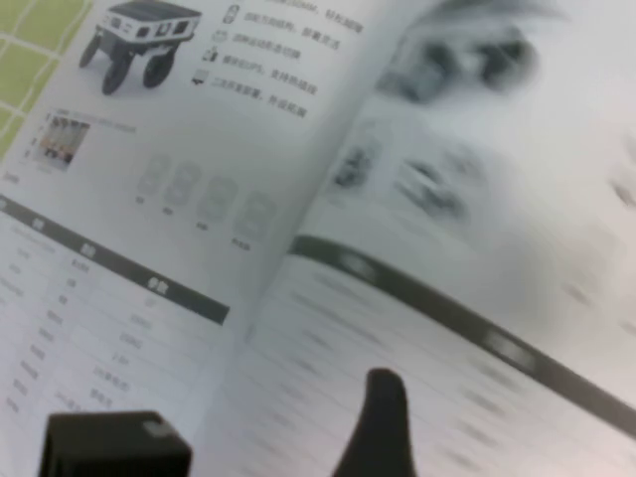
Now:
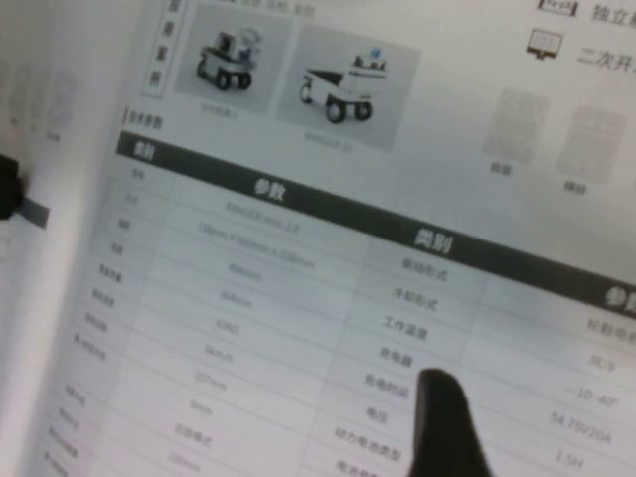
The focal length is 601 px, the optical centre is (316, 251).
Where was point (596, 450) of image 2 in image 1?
out of view
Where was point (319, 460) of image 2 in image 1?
out of view
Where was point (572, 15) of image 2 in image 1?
out of view
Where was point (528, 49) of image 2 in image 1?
out of view
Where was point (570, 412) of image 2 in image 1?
out of view
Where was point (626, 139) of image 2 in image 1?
out of view
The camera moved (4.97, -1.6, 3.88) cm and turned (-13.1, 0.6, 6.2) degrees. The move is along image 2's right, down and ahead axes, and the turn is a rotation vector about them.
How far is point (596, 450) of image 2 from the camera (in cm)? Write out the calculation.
Same point in image 1: out of view, so can't triangulate
Estimated depth ~ 14.6 cm
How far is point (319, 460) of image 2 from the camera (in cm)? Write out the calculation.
Same point in image 1: out of view, so can't triangulate
Estimated depth ~ 16.9 cm
